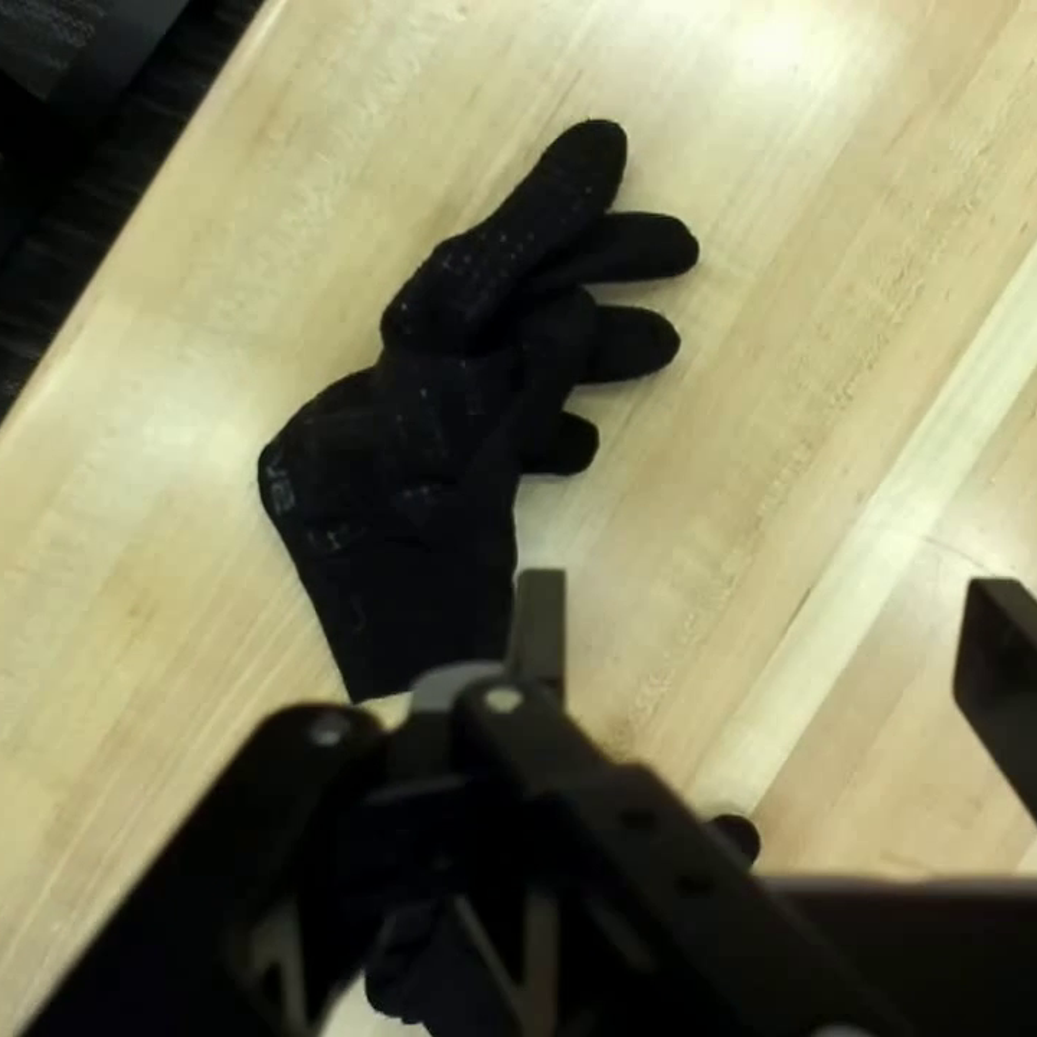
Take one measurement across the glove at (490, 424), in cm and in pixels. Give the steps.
Actual size ≈ 17.5 cm
Endpoints: (322, 622), (667, 217)
Size in the image = √((667 - 322)² + (622 - 217)²) = 532 px
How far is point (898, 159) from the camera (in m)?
0.369
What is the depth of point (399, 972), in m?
0.350
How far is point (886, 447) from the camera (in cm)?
37.9
